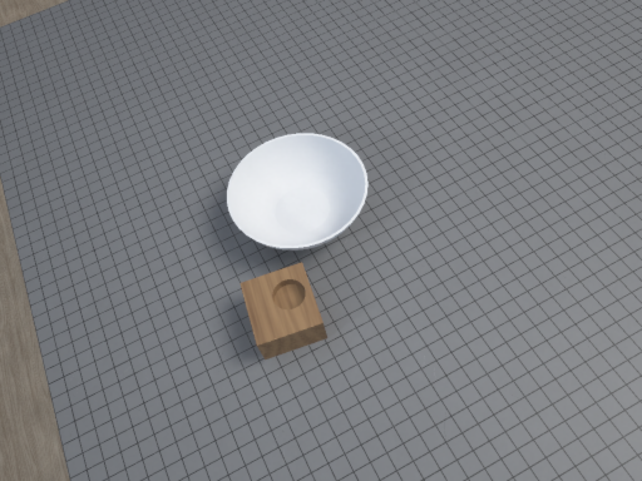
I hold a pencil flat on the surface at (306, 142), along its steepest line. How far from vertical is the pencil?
24 deg
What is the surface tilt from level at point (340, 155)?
63 deg
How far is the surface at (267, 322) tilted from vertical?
90 deg
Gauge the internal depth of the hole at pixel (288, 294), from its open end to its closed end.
1.1 cm
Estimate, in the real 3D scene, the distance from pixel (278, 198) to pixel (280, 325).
18.8 cm
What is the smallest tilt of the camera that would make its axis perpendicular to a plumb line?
58 deg
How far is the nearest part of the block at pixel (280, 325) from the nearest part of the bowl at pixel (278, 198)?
1.5 cm
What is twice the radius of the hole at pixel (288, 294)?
3.5 cm
